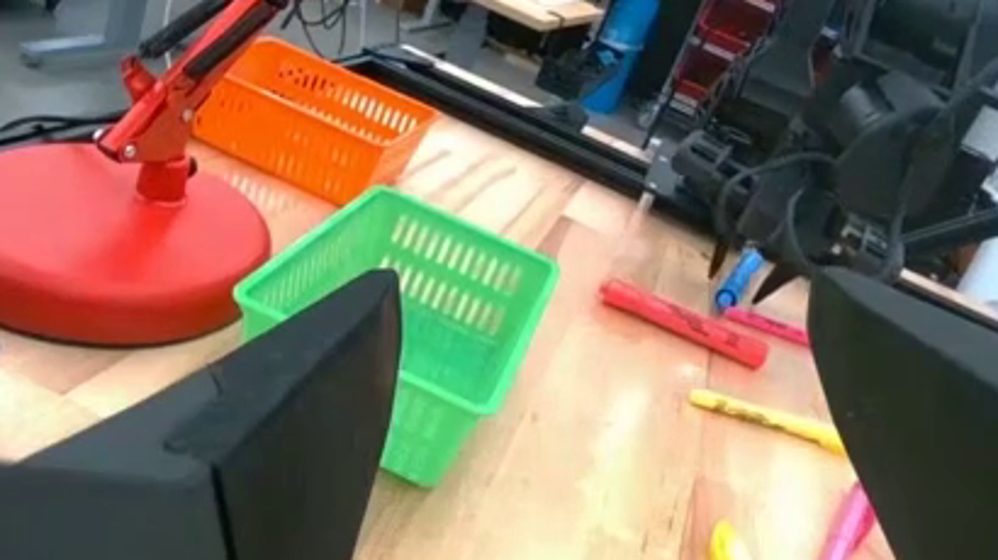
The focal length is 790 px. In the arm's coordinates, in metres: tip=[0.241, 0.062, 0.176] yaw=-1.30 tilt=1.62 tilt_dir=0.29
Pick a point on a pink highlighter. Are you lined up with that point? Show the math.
Pink highlighter: pixel (836, 544)
Spot straight below the gripper: below the image
Error right in the image: about 0.217 m
Error up in the image: about 0.224 m
Image right, in the arm's axes = (cos(yaw), sin(yaw)) = (cos(-1.30), sin(-1.30)) = (0.267, -0.964)
Image up, in the arm's axes = (-sin(yaw), cos(yaw)) = (0.964, 0.267)
Move = error right * image right + error up * image up = 0.217 * (0.267, -0.964) + 0.224 * (0.964, 0.267) = (0.274, -0.149) m
Target = tip + move = (0.241, 0.062) + (0.274, -0.149) = (0.515, -0.087) m
Length of the move = sqrt(0.274^2 + (-0.149)^2) = 0.312 m
Lined up (within 0.02 m)? 0.312 >= 0.02, so no
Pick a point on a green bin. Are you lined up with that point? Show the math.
Green bin: pixel (478, 283)
Spot straight below the gripper: below the image
Error right in the image: about 0.007 m
Error up in the image: about 0.304 m
Image right, in the arm's axes = (cos(yaw), sin(yaw)) = (cos(-1.30), sin(-1.30)) = (0.267, -0.964)
Image up, in the arm's axes = (-sin(yaw), cos(yaw)) = (0.964, 0.267)
Move = error right * image right + error up * image up = 0.007 * (0.267, -0.964) + 0.304 * (0.964, 0.267) = (0.295, 0.074) m
Target = tip + move = (0.241, 0.062) + (0.295, 0.074) = (0.536, 0.136) m
Length of the move = sqrt(0.295^2 + 0.074^2) = 0.304 m
Lined up (within 0.02 m)? 0.304 >= 0.02, so no
